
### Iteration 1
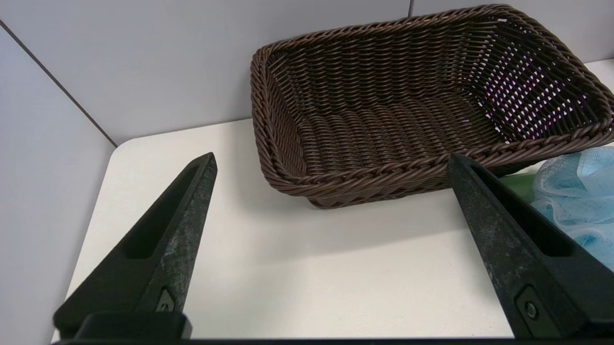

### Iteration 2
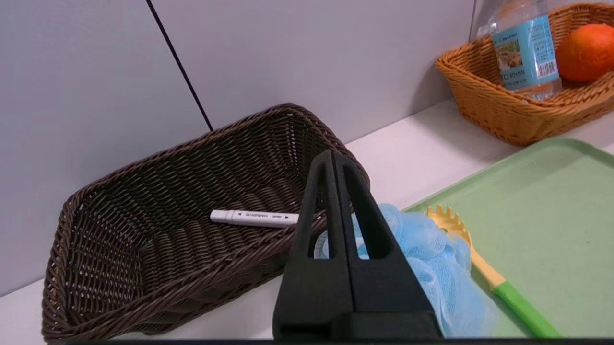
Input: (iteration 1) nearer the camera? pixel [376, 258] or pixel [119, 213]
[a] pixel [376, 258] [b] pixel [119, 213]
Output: a
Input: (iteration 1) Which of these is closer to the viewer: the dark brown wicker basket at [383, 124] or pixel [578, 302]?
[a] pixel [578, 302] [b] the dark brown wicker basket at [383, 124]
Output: a
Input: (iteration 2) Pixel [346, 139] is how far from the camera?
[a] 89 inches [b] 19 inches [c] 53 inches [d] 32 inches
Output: b
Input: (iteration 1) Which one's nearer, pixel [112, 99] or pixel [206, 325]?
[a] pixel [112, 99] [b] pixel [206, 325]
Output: b
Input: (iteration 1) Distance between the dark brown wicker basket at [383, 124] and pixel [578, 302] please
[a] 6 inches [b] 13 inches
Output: b
